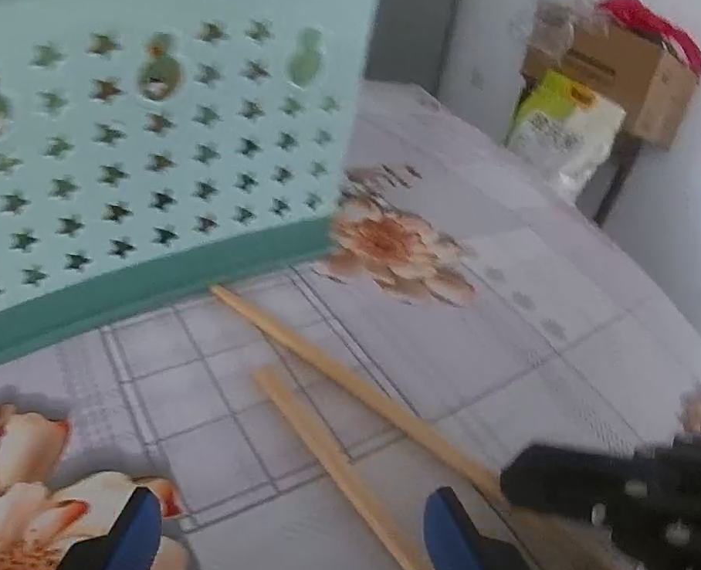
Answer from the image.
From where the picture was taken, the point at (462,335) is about 221mm away.
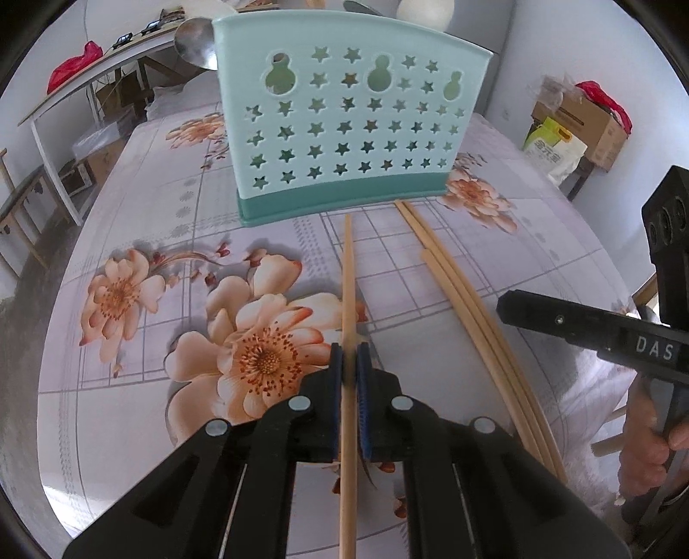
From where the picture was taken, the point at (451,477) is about 48mm away.
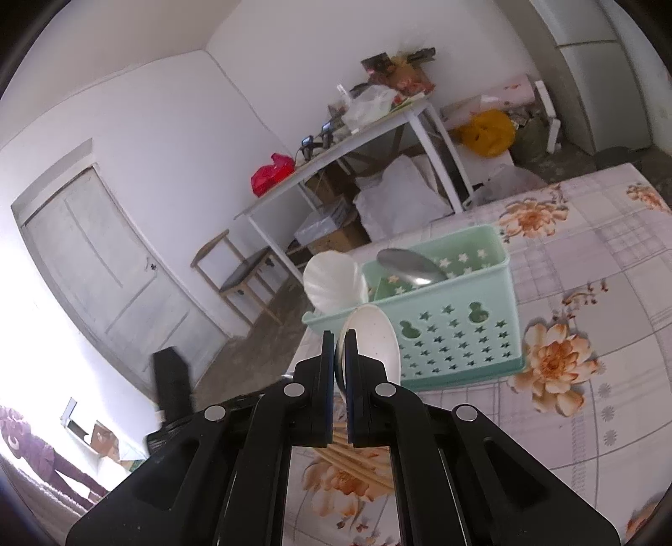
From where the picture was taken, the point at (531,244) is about 301mm away.
